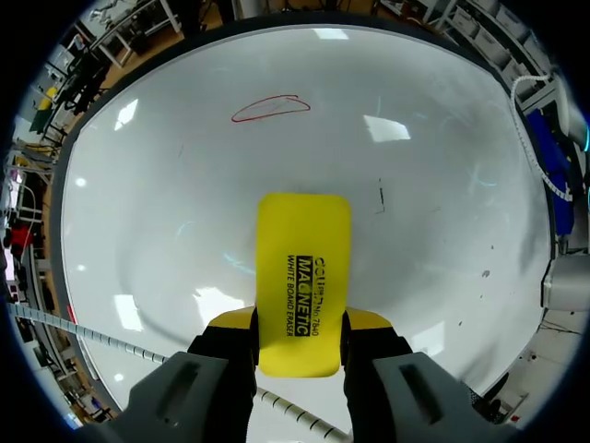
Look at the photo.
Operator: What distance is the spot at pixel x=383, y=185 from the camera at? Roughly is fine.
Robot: It's about 0.13 m away.
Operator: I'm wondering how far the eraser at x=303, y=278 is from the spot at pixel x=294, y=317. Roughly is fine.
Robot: They're about 0.02 m apart.
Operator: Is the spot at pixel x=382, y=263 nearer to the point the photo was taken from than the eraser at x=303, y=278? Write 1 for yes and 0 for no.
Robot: 0
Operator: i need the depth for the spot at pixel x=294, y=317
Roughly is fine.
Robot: Its depth is about 0.09 m.
